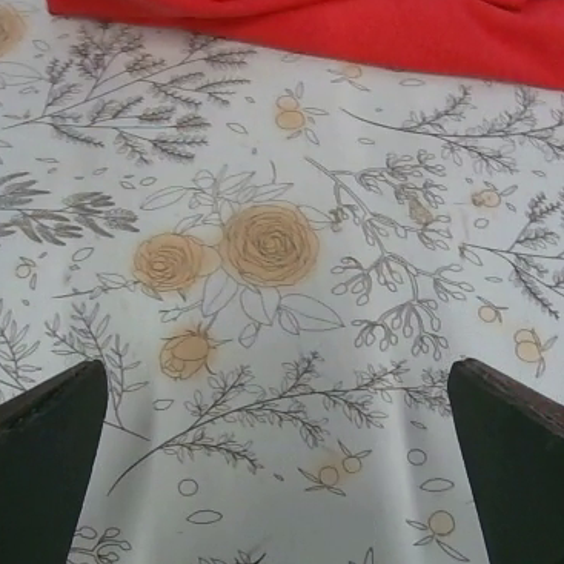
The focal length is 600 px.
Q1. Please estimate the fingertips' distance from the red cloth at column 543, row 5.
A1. Roughly 0.243 m

